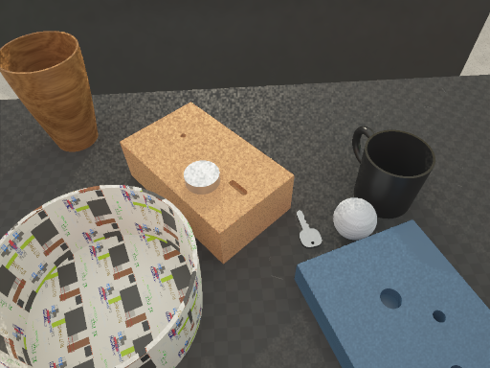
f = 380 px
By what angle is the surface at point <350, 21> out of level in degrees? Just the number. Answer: 90
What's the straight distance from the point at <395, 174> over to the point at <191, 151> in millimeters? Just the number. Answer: 253
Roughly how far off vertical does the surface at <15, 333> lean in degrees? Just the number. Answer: 4
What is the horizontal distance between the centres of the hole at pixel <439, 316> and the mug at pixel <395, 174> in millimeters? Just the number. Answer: 162
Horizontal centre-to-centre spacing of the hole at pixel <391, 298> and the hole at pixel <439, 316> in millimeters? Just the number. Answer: 42
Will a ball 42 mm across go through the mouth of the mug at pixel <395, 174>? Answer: yes
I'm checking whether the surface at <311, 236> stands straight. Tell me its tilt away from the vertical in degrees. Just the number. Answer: 90
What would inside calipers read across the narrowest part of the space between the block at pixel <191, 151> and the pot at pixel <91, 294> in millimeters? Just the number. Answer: 19
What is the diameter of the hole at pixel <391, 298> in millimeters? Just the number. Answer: 20
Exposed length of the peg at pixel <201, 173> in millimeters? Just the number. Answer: 12
